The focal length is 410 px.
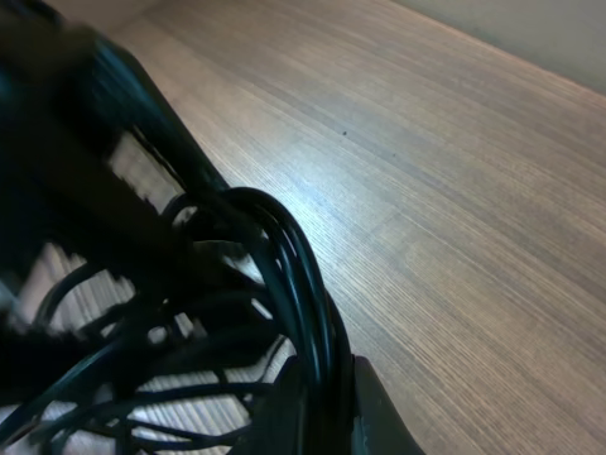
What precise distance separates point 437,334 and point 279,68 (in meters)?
0.433

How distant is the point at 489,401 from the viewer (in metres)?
0.326

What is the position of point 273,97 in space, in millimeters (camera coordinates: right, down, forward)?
(-40, -179, 569)

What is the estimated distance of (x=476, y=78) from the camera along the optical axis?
1.676 feet

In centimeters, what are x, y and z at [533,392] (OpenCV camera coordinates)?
(18.9, 13.5, 32.2)

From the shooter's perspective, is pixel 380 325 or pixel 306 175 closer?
pixel 380 325

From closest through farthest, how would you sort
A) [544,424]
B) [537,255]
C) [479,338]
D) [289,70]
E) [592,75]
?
[544,424], [479,338], [537,255], [592,75], [289,70]

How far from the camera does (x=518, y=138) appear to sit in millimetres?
452

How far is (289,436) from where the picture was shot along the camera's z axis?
0.202 ft

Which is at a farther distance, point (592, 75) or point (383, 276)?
point (592, 75)

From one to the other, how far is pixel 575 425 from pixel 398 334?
0.501 ft

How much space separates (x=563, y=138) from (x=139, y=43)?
0.665 m

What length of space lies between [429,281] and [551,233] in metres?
0.131

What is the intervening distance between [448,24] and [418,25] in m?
0.043

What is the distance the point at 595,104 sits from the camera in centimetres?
45.3

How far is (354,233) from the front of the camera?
43.4 cm

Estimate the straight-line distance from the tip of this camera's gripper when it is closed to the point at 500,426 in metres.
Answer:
0.296

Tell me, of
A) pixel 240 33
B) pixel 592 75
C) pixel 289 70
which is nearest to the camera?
pixel 592 75

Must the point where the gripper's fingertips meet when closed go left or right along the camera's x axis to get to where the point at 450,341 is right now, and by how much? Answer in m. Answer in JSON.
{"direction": "right", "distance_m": 0.125}

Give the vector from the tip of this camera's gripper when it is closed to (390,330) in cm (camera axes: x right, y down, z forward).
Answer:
(7.5, 6.0, 27.8)

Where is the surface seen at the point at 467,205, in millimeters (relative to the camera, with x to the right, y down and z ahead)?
(175, -23, 422)

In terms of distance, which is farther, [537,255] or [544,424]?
[537,255]

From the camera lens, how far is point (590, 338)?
1.093ft

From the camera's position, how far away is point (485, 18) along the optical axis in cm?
53.1

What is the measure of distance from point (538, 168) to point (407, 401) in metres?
0.283

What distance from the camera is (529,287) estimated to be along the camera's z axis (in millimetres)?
366

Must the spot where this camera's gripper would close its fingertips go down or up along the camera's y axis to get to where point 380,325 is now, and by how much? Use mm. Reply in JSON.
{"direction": "down", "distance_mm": 57}
